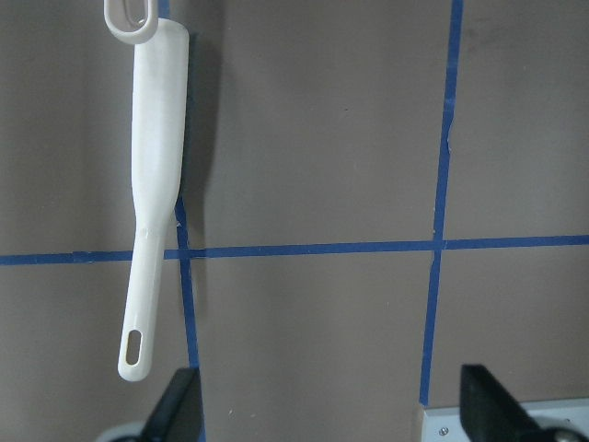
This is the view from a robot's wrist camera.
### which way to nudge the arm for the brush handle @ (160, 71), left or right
left

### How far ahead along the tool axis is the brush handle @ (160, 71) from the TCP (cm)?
The brush handle @ (160, 71): 16.7 cm.

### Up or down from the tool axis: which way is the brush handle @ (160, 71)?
Move the gripper up.

